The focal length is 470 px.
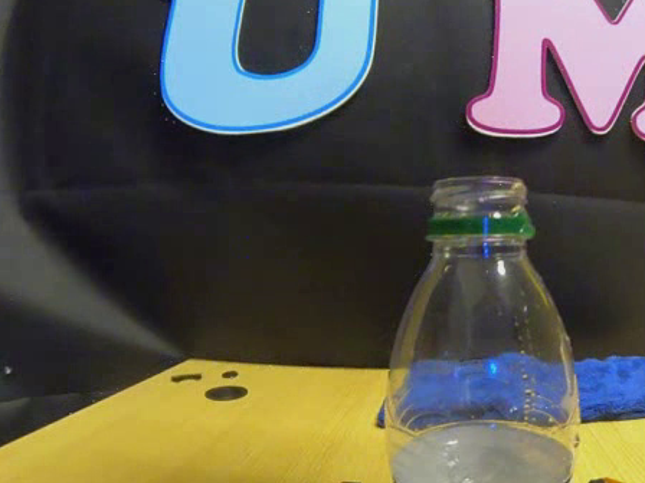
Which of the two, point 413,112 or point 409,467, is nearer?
point 409,467

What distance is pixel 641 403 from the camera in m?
0.342

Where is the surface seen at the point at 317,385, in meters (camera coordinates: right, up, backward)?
(-0.013, -0.192, -0.535)

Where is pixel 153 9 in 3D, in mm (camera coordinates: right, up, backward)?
(-280, 378, -570)

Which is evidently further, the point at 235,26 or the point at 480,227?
the point at 235,26

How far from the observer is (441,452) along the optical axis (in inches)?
4.51

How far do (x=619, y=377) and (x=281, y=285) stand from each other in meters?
0.417

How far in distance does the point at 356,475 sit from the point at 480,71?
0.485 m

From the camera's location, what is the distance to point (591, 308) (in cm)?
49.7

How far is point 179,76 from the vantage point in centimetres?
55.9

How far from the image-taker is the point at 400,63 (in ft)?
1.654

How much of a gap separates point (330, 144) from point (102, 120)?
1.170ft

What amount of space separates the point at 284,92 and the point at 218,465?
17.44 inches

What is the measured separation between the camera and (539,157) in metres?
0.484

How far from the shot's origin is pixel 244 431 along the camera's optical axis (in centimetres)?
41.8

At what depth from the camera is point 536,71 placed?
1.529 feet

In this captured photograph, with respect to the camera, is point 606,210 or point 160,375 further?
point 160,375
